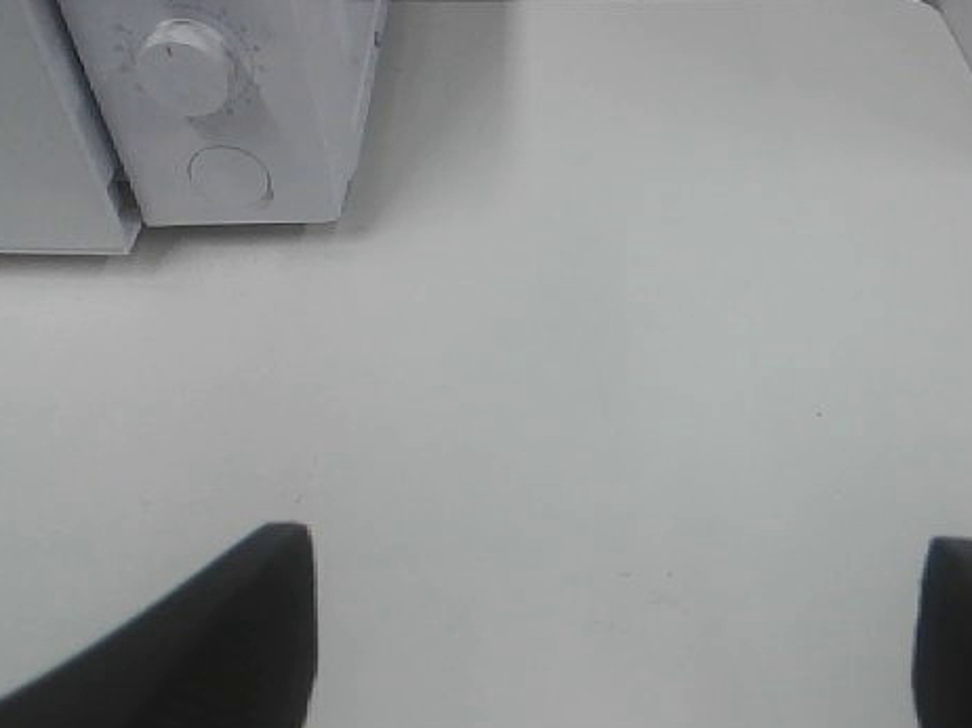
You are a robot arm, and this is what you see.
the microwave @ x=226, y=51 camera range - 0.429 m
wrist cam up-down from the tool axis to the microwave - Up: 0.024 m
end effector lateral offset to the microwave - Left: 0.155 m
